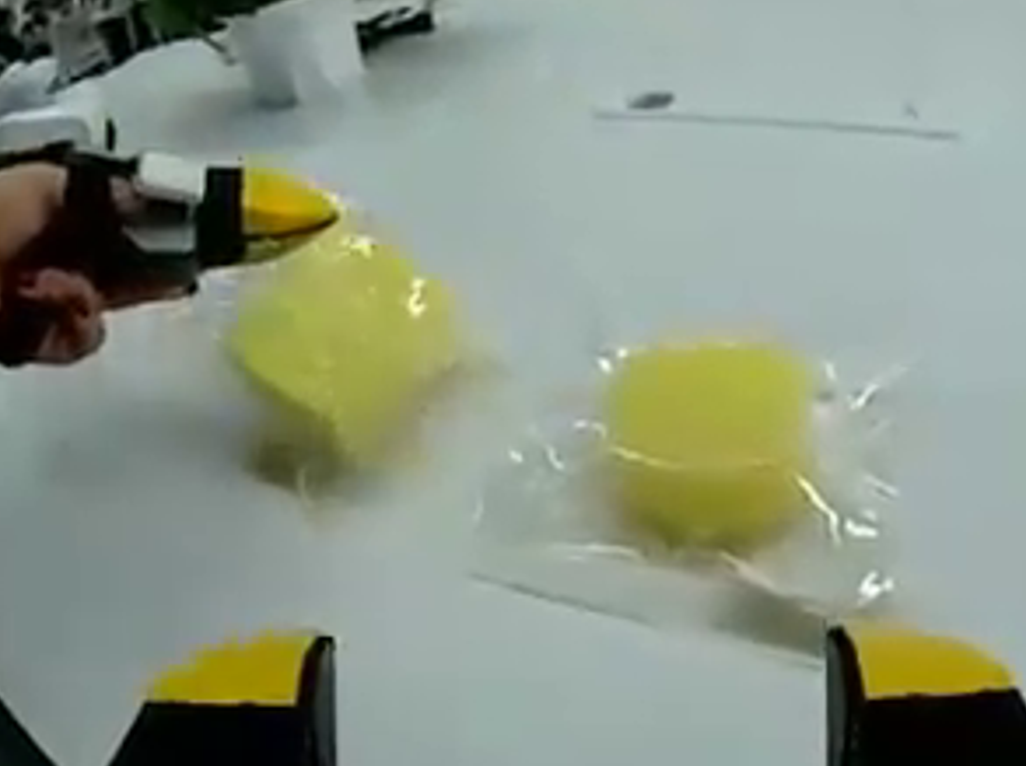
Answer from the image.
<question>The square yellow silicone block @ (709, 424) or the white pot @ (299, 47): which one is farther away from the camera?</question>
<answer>The white pot</answer>
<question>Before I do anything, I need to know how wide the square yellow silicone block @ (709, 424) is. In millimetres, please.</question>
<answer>70mm</answer>
